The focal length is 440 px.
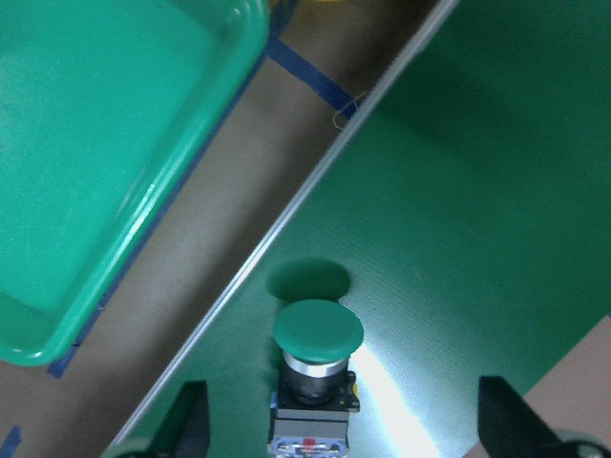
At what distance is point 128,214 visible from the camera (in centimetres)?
23.9

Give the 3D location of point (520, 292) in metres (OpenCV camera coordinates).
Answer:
(0.099, 0.030, 0.207)

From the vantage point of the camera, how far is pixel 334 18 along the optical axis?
230 millimetres

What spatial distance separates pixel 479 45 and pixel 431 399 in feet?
0.543

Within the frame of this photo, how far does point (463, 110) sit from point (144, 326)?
0.225m

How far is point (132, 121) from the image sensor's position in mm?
240

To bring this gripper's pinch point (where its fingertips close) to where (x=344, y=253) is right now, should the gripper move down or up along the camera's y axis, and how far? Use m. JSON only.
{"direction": "up", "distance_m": 0.047}

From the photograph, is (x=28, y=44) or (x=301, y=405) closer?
(x=301, y=405)

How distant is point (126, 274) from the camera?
27.1cm

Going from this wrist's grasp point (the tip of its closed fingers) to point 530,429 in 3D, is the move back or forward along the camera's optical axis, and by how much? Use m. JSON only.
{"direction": "back", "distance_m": 0.049}

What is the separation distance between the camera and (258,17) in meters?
0.206

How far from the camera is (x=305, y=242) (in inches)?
7.68

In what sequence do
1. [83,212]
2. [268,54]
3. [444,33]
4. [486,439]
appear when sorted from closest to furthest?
1. [486,439]
2. [444,33]
3. [268,54]
4. [83,212]

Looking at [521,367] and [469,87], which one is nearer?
[469,87]

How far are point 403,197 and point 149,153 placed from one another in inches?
5.62

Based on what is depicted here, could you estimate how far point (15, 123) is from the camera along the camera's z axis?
0.783 ft

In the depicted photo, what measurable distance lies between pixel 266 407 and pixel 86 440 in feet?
0.558

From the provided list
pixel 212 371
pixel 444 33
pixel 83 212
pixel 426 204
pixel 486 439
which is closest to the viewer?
pixel 486 439

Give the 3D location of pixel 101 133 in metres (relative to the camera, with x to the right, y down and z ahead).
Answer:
(-0.112, -0.052, 0.242)

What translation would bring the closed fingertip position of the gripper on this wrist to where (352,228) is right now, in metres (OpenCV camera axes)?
(0.008, -0.058, 0.034)

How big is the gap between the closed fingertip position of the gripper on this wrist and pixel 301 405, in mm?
45

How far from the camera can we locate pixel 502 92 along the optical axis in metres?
0.179

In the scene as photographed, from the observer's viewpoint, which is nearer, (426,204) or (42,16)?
(426,204)

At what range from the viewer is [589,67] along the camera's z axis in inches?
6.97

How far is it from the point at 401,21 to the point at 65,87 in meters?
0.180

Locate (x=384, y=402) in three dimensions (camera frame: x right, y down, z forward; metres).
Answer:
(0.039, 0.087, 0.223)

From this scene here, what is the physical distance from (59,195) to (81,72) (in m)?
0.070
